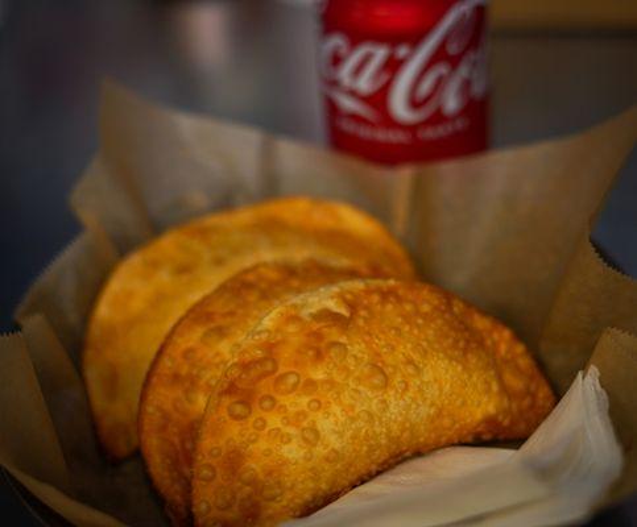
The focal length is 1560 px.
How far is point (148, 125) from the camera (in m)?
0.592
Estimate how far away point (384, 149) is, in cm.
58.9
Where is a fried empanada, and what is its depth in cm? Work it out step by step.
Pixel: (197, 274)
Edge pixels: (83, 366), (347, 206)
Span in pixels = sqrt((347 - 83)^2 + (366 - 206)^2) = 309 px
True span ≈ 10.6 cm
Distance from the camera = focal length * true span / span in pixels = 1560 * 10.6 / 309 = 53.5 cm
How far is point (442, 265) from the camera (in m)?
0.559
